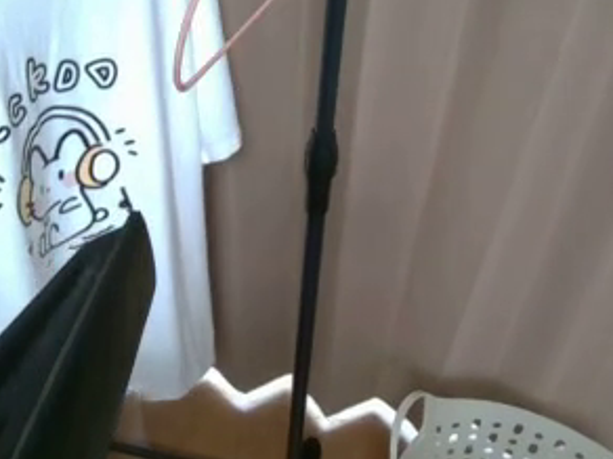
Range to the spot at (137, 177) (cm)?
Its depth is about 81.8 cm.
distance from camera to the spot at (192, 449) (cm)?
The spot at (192, 449) sits about 134.8 cm away.
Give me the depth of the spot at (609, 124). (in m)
0.859 m from the camera.
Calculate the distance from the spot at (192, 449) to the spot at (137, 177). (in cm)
Approximately 73.2 cm.
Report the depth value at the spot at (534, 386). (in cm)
The depth is 120.7 cm.
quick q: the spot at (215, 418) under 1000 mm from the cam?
No
